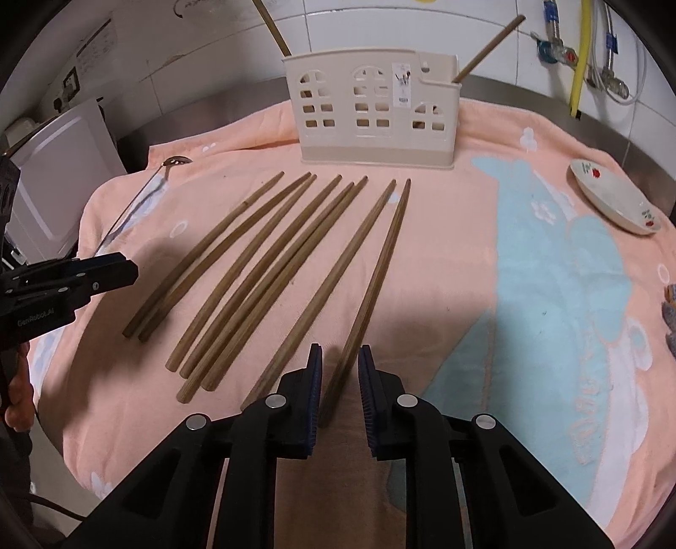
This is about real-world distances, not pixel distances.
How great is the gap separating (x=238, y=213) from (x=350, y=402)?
20.6cm

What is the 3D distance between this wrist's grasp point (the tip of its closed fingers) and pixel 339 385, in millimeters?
14

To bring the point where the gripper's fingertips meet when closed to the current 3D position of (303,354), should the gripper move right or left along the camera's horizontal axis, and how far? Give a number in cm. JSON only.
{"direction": "left", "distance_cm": 2.0}

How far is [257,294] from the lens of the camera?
0.170m

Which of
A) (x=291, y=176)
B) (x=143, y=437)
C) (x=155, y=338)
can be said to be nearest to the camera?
(x=143, y=437)

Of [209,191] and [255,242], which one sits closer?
[255,242]

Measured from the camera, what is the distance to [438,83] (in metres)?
0.188

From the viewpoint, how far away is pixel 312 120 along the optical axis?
25.7 centimetres

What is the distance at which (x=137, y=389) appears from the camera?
13.1cm

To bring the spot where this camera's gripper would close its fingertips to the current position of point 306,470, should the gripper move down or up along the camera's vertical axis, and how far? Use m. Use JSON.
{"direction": "down", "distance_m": 0.051}

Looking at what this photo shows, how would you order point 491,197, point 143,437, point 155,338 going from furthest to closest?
point 491,197
point 155,338
point 143,437

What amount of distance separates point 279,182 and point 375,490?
0.292 m

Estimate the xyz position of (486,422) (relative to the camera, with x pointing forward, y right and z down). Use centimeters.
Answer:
(6.3, 4.6, 4.2)

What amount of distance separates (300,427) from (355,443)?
0.055 metres

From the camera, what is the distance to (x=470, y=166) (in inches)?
10.74

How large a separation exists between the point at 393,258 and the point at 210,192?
0.244 m

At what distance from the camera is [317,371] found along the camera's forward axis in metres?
0.099

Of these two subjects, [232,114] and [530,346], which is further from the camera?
[232,114]

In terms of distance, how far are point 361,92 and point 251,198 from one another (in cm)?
16.3

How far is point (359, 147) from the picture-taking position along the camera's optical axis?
269 mm

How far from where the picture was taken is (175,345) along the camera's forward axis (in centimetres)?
15.2

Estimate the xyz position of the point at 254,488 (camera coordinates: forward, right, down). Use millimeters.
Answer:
(44, -19, 46)

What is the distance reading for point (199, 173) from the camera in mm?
336

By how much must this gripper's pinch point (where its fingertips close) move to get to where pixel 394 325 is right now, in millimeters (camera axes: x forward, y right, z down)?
(19, 32, -14)

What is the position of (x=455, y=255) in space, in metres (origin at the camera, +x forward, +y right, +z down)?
(0.178, 0.088, -0.024)

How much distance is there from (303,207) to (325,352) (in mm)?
146

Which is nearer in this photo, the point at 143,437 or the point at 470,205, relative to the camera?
the point at 143,437
